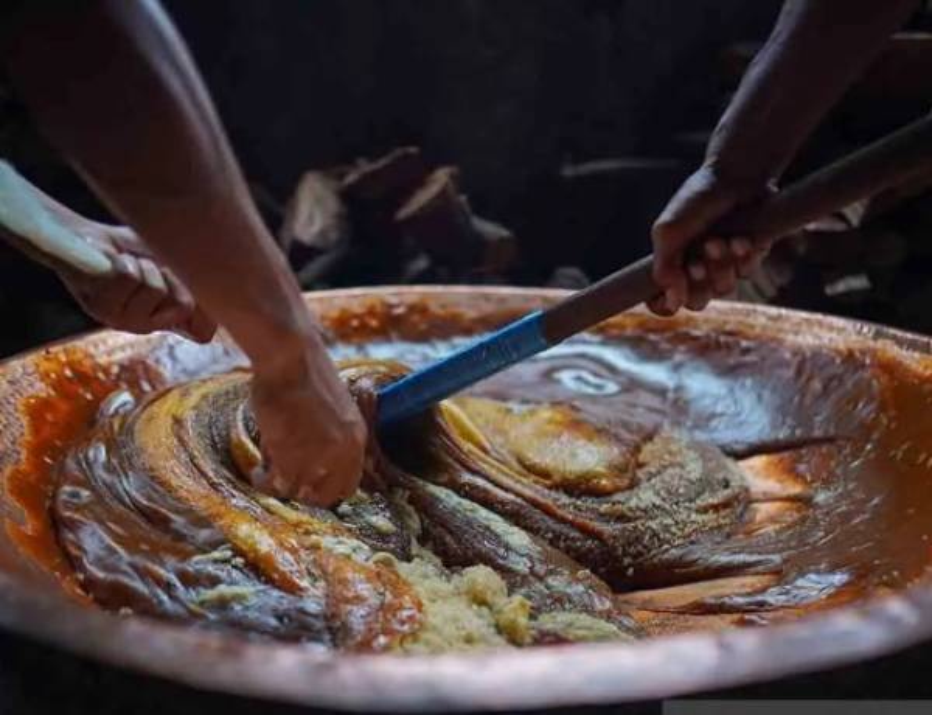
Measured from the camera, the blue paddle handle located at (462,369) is 1.5 meters away.
